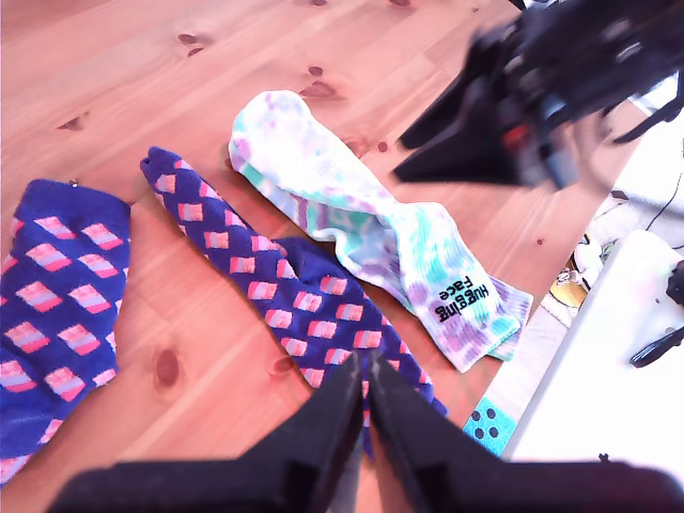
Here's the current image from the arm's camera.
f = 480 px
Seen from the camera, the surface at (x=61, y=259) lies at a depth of 32.6 cm.
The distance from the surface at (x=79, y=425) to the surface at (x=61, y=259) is 11.1 cm.
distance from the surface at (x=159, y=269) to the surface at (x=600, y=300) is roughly 40.9 cm
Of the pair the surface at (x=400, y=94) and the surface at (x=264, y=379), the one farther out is the surface at (x=400, y=94).
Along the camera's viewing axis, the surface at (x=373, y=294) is 42.3 cm out.
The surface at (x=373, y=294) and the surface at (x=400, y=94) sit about 24.3 cm from each other.
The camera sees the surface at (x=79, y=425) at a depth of 32.2 cm.
